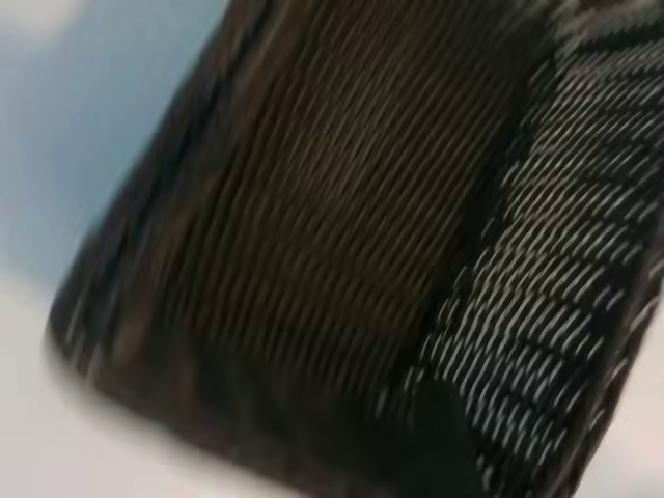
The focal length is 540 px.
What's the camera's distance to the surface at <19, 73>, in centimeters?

about 23 centimeters

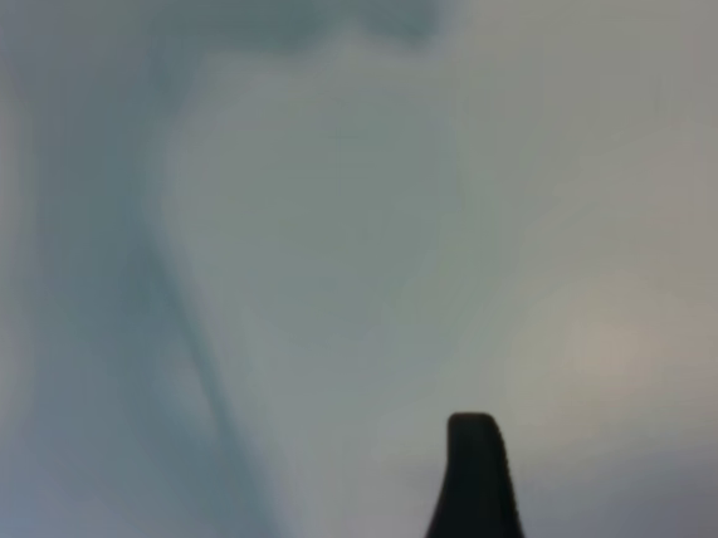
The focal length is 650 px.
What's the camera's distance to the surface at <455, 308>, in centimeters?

about 26 centimeters

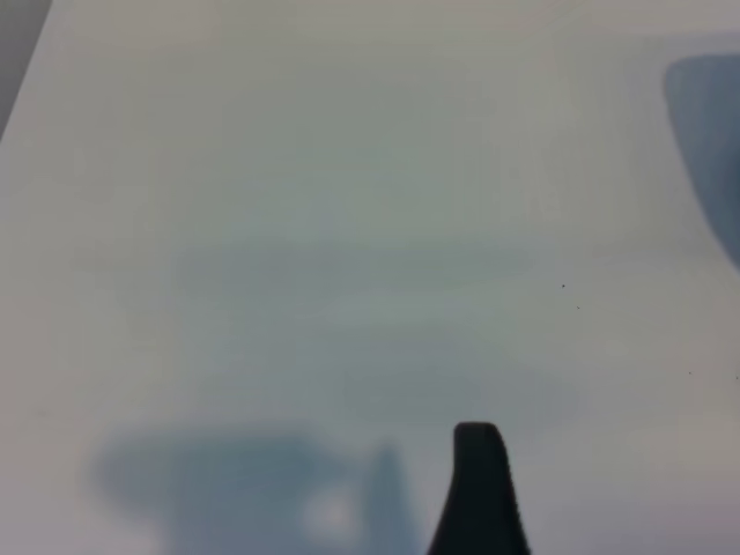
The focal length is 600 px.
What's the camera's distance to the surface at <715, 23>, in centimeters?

about 44 centimeters

